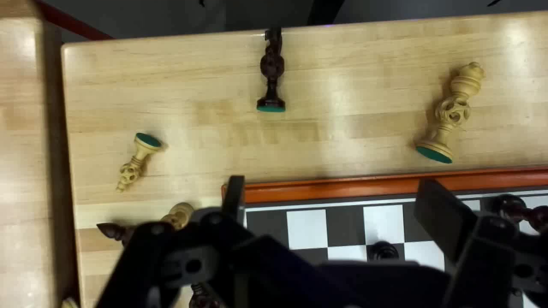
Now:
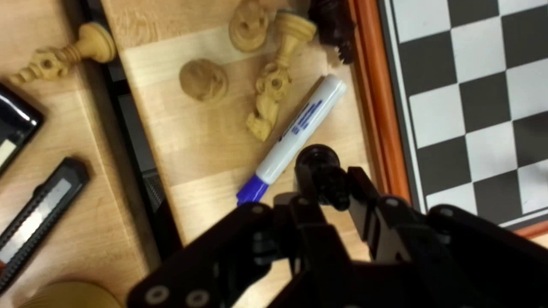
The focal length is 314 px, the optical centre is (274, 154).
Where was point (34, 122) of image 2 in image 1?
out of view
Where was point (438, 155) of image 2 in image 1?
out of view
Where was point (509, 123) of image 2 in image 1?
out of view
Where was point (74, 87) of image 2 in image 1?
out of view
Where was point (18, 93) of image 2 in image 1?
out of view
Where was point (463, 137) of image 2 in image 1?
out of view
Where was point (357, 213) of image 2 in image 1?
on the gripper
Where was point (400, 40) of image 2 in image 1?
out of view
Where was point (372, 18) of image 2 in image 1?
out of view
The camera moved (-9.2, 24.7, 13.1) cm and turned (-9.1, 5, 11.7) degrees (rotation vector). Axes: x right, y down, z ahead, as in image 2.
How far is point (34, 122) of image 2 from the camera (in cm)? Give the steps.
In image 1: out of view, so can't triangulate
Depth ≈ 21.9 cm
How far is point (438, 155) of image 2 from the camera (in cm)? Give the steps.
In image 1: out of view, so can't triangulate
Depth ≈ 24.2 cm
